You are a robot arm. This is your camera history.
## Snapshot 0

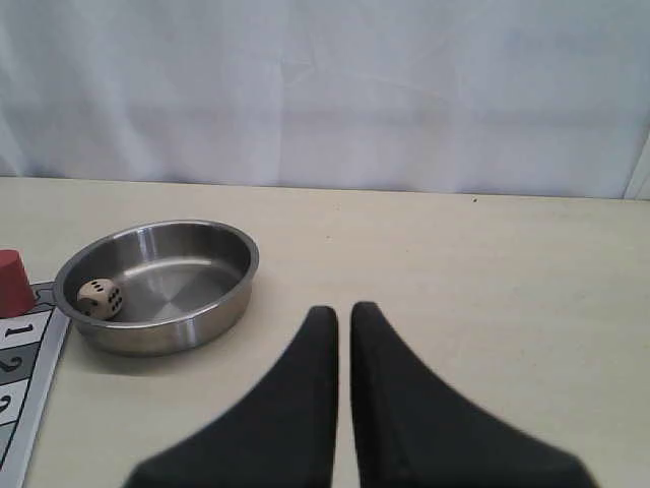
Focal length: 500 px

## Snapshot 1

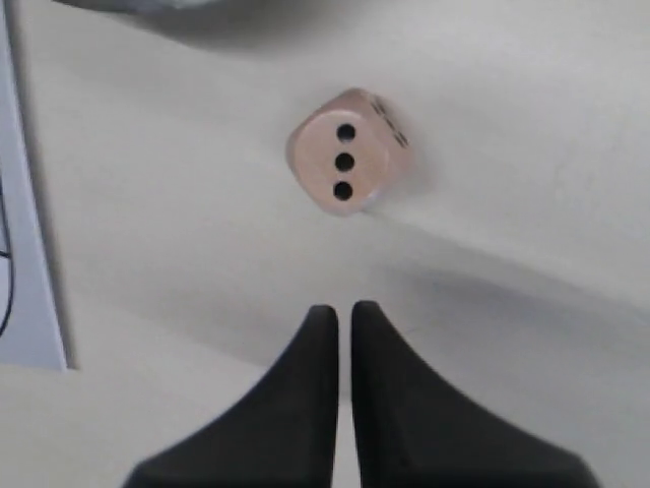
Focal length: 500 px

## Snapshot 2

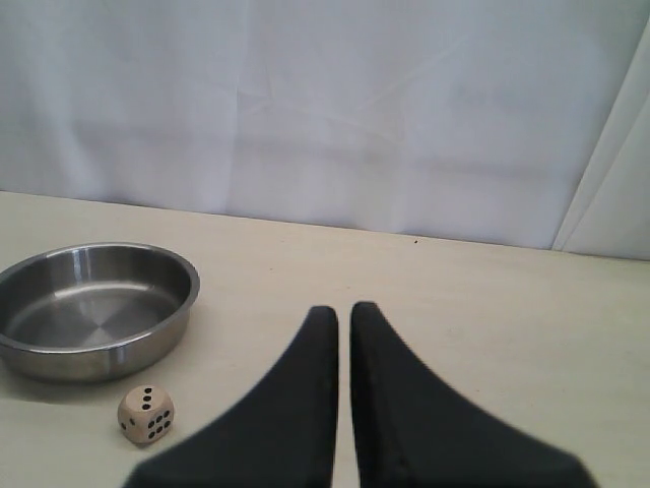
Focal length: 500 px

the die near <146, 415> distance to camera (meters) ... 0.346
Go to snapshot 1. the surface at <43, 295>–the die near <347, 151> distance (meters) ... 0.151
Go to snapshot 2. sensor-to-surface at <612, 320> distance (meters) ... 0.561
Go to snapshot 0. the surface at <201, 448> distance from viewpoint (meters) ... 0.061
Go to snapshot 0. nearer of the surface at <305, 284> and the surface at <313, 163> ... surface at <305, 284>
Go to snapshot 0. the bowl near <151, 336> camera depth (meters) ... 0.392
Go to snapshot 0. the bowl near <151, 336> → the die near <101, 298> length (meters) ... 0.088
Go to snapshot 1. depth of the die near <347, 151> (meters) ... 0.139
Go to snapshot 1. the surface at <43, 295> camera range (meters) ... 0.211
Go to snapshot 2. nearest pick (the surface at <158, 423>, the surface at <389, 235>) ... surface at <158, 423>
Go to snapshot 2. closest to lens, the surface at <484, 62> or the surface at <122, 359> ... surface at <122, 359>
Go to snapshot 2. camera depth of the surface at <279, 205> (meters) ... 0.712
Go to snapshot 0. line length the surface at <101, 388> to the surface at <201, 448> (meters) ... 0.379
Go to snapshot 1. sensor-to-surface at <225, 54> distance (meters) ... 0.170
